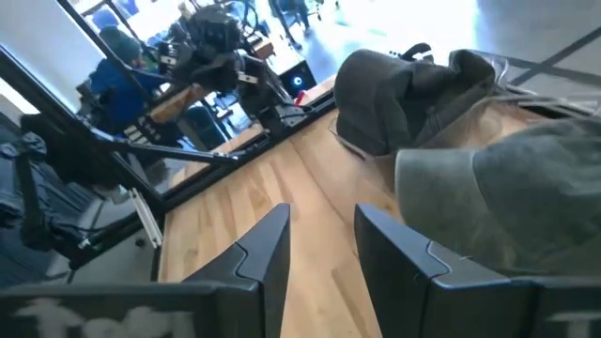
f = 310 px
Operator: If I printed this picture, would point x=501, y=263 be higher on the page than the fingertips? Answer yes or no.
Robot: no
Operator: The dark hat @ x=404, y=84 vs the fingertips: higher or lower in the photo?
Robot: higher
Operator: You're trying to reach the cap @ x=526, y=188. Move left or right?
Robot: right
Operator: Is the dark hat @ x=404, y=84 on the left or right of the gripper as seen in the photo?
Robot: right
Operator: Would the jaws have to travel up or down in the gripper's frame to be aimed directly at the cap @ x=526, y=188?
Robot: down
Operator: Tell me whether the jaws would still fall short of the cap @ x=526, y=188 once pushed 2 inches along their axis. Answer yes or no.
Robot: yes
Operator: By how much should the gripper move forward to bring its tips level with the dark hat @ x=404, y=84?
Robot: 38 centimeters
